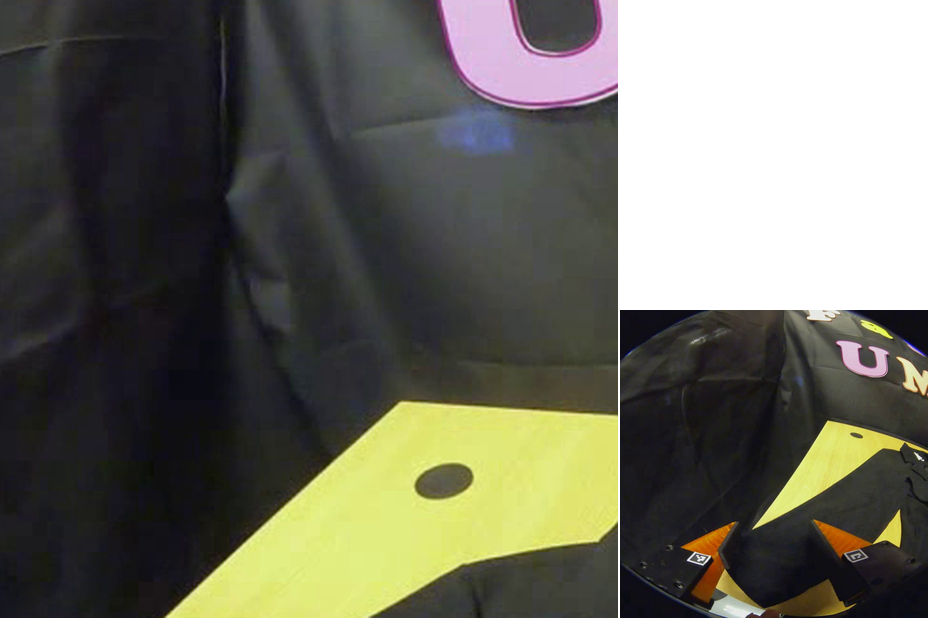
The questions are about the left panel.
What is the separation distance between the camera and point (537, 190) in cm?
69.9

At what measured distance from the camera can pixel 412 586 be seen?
0.400m

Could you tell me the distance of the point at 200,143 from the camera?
887 mm

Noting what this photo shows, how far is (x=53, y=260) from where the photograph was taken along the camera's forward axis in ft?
2.366

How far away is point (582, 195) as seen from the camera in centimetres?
66.6

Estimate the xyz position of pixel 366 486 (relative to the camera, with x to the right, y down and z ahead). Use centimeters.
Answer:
(5.1, 18.6, 56.6)

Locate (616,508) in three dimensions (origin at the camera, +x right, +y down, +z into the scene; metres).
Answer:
(0.229, 0.169, 0.405)

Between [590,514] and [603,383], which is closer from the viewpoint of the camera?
[590,514]

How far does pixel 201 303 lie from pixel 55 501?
1.204ft

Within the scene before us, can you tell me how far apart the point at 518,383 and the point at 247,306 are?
1.397 feet

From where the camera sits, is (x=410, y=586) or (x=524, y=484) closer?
(x=410, y=586)

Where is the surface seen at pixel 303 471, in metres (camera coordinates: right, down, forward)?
(-0.014, 0.293, 0.999)

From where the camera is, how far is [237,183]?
36.42 inches

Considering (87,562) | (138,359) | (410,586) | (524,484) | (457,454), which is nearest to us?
(410,586)

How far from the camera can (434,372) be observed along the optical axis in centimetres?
87.6

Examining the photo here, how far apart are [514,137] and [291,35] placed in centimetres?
37.4

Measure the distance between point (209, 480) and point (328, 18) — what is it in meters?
0.739

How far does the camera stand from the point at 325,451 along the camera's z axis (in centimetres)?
102.4

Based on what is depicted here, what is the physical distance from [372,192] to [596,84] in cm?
33.1

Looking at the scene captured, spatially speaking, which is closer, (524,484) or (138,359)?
(524,484)

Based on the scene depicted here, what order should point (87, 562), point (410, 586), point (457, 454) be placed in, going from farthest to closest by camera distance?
1. point (87, 562)
2. point (457, 454)
3. point (410, 586)

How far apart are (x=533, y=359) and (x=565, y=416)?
20.0 cm

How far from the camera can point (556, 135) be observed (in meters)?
0.664
